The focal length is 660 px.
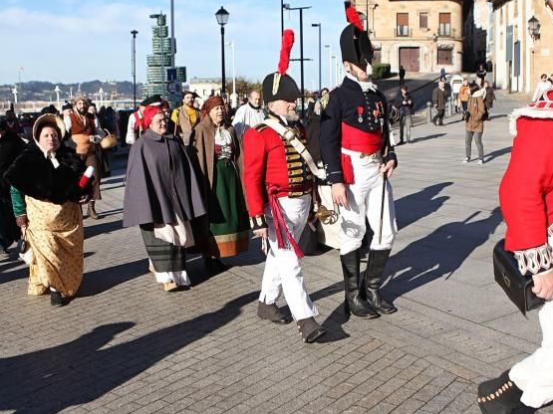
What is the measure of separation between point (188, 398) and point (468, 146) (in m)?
11.8

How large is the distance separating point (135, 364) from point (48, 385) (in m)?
0.56

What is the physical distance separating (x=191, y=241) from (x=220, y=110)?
5.78 ft

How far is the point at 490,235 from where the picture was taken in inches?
311

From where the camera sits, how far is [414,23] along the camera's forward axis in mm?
65651

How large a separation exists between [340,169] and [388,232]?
0.74 metres

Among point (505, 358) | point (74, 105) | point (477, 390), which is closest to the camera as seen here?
point (477, 390)

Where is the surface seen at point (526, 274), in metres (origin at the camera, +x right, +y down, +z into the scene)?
(1.05, 0.28, 2.75)

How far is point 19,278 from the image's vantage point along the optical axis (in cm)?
729

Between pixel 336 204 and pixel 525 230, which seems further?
pixel 336 204

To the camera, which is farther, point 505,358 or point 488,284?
point 488,284

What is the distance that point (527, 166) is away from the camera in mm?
2636

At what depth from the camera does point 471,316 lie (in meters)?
5.10

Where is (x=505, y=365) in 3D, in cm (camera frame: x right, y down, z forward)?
(145, 100, 419)

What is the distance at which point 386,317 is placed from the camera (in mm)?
5236

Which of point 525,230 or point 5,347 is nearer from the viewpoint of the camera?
point 525,230

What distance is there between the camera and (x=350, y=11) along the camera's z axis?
5.30m

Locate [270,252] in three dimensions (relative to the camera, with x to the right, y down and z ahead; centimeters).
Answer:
(-4, 34, 509)

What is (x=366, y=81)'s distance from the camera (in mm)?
5121

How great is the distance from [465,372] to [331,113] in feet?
6.74

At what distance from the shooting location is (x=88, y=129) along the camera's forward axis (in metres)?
10.6

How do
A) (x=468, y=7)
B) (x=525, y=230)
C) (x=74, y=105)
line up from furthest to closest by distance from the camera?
(x=468, y=7) → (x=74, y=105) → (x=525, y=230)

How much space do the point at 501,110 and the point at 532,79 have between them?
758 centimetres
